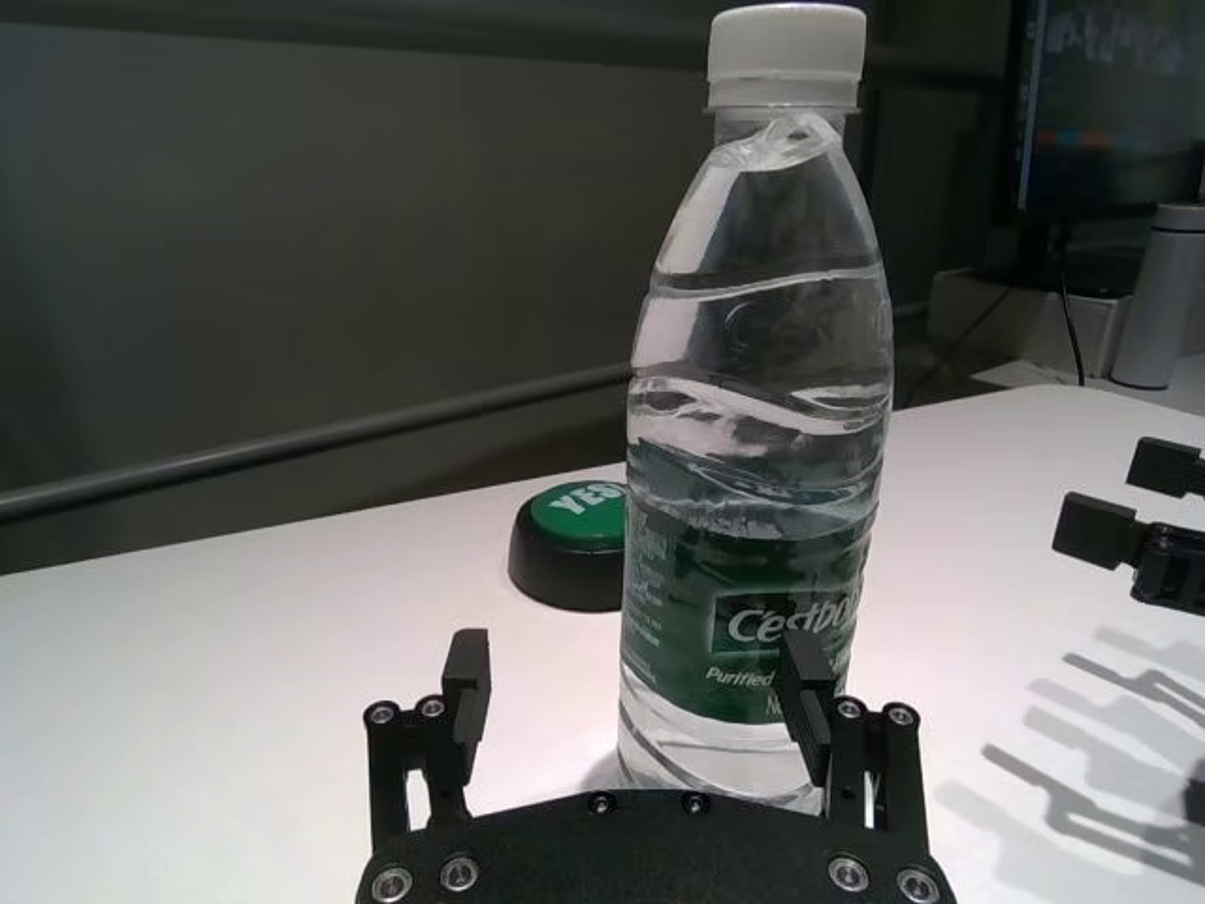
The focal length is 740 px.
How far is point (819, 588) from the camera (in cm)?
18.2
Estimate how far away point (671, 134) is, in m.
1.018
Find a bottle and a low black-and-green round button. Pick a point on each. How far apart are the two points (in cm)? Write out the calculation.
Bottle: at (759, 394), depth: about 16.7 cm
Low black-and-green round button: at (567, 537), depth: about 34.8 cm
Offset across the image: about 7.4 cm
Depth offset = 34.8 - 16.7 = 18.1 cm
Distance = sqrt(offset across the image^2 + depth offset^2) = sqrt(7.4^2 + 18.1^2) = 19.6 cm
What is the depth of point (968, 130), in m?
1.301
